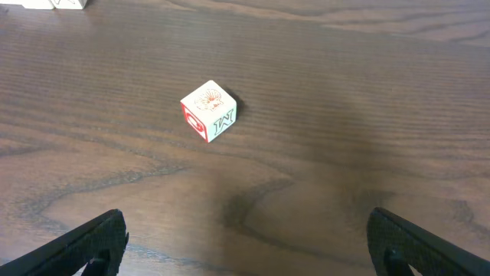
The cube seen at 208,104 is roughly 0.039 m across.
